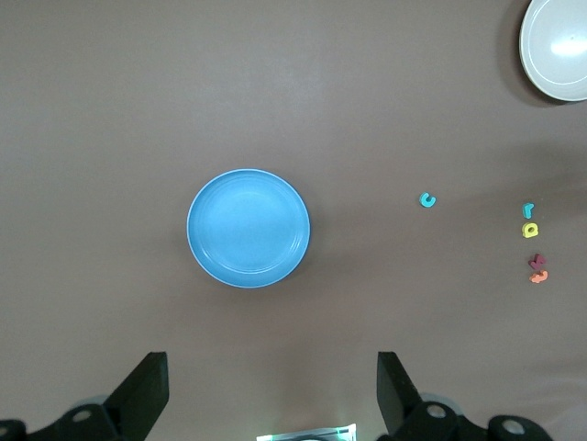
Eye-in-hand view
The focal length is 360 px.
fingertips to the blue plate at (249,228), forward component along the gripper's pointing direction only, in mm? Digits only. 436
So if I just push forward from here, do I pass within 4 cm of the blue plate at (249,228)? no
